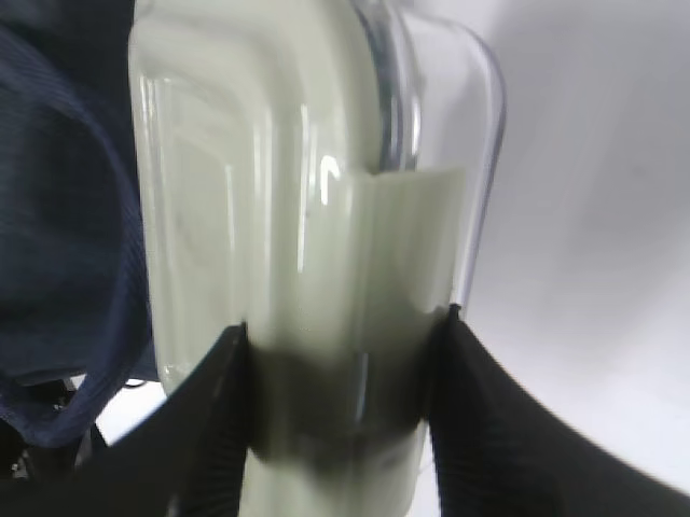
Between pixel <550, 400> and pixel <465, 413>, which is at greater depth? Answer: Pixel <550, 400>
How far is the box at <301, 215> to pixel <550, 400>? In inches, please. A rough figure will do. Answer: Approximately 7 inches
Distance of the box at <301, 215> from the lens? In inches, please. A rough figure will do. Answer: Approximately 4 inches
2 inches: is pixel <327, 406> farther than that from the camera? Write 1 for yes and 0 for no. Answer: 1
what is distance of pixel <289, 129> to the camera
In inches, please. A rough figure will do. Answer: Approximately 4 inches
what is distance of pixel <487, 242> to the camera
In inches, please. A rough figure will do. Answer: Approximately 10 inches
